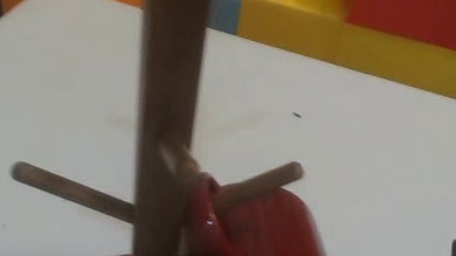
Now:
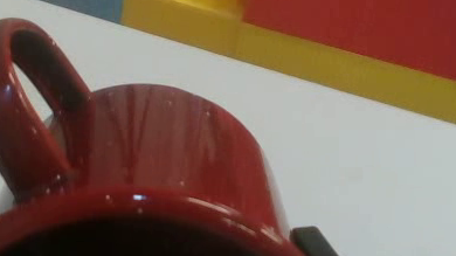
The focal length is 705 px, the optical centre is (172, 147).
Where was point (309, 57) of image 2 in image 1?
[403, 53]
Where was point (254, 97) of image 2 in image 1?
[371, 104]
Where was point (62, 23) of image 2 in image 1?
[216, 46]
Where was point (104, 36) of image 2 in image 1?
[249, 55]
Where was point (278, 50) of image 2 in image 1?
[376, 47]
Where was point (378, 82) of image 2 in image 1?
out of view
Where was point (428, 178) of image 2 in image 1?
out of view
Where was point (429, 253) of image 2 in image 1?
out of view
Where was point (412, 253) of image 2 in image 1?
out of view
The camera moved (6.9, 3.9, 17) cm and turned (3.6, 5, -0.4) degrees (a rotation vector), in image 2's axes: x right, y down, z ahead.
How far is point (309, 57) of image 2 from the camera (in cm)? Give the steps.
Match in image 1: (403, 53)
Lens distortion: small
With the camera's turn undone = (403, 53) rotated by (-3.6, -5, 0.4) degrees = (336, 101)
Disparity in y = 101 - 57 = 44 px
Pixels from centre = 101 - 147 = -46 px
Depth = (focal length · move down - pixels from centre · move ahead) / disparity = (705 · 3.9 - (-46) · 17) / 44 = (2749.5 - (-782)) / 44 = 3531.5 / 44 = 80.3 cm
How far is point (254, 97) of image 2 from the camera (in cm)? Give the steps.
Match in image 1: (371, 104)
Lens distortion: small
With the camera's turn undone = (371, 104) rotated by (-3.6, -5, 0.4) degrees = (306, 150)
Disparity in y = 150 - 97 = 53 px
Pixels from centre = 150 - 147 = 3 px
Depth = (focal length · move down - pixels from centre · move ahead) / disparity = (705 · 3.9 - 3 · 17) / 53 = (2749.5 - 51) / 53 = 2698.5 / 53 = 50.9 cm
